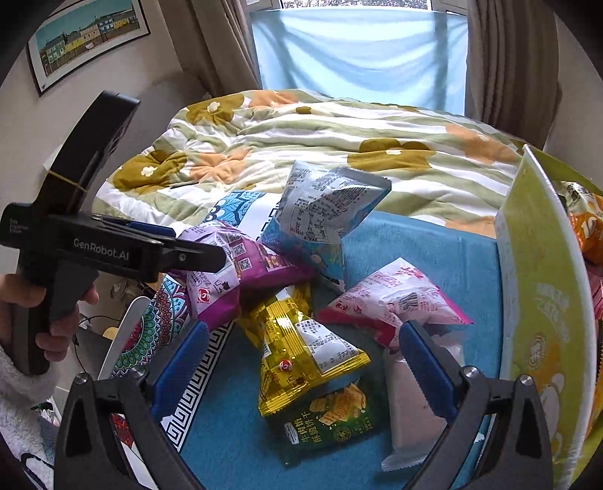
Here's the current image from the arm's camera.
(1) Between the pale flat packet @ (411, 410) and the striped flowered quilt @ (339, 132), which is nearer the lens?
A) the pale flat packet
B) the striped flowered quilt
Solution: A
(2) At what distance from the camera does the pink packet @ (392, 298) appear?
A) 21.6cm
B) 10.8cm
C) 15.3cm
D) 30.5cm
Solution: C
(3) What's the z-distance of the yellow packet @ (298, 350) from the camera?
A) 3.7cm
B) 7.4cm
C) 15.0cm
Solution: C
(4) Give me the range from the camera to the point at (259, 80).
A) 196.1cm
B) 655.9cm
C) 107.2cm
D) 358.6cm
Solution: C
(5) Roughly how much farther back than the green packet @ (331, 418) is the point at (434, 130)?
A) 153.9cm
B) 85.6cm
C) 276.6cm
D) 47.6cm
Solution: D
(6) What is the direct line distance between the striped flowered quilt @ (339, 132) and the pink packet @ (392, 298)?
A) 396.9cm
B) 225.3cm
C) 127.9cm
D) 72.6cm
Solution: D
